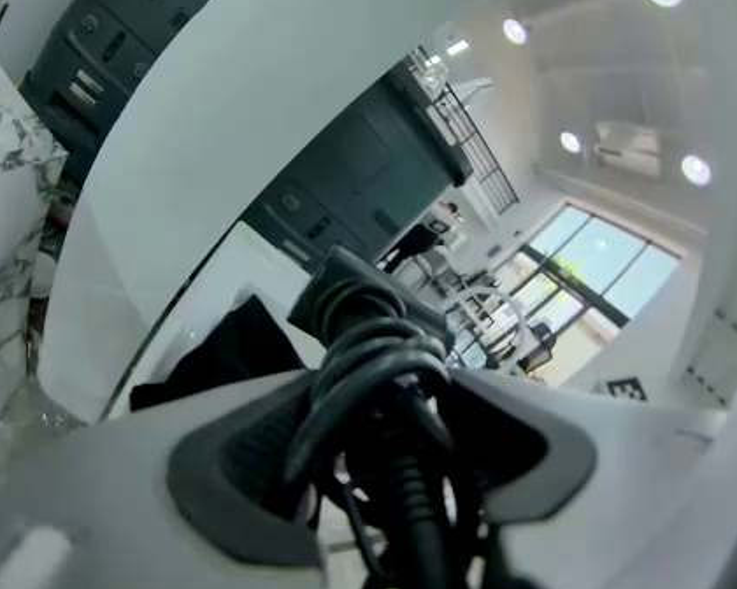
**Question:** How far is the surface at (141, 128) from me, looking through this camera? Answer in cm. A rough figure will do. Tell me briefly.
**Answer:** Its depth is about 24 centimetres.

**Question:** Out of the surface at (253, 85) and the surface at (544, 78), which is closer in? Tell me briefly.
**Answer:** The surface at (253, 85) is the nearer one.

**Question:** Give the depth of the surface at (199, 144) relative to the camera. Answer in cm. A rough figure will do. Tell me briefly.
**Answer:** Roughly 27 centimetres.

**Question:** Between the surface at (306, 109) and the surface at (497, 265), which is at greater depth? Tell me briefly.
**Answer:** The surface at (497, 265) is the farther one.

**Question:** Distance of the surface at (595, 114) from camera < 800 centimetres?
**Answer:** yes

